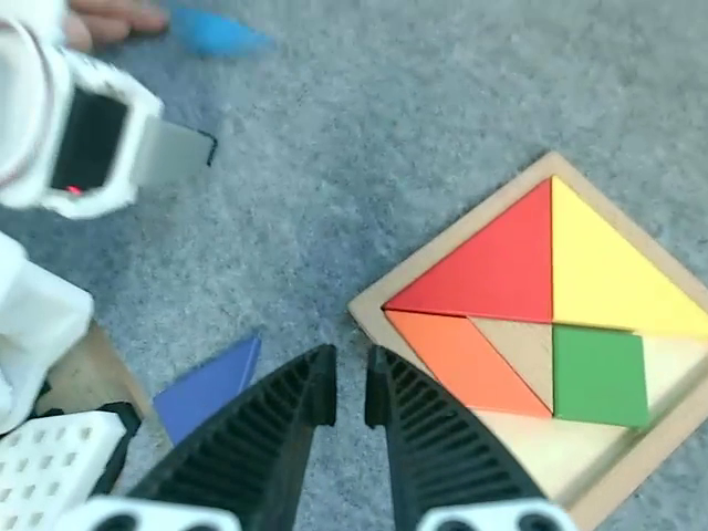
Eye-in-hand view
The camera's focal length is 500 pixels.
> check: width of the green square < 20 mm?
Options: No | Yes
No
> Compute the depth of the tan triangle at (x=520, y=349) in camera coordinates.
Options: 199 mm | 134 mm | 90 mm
199 mm
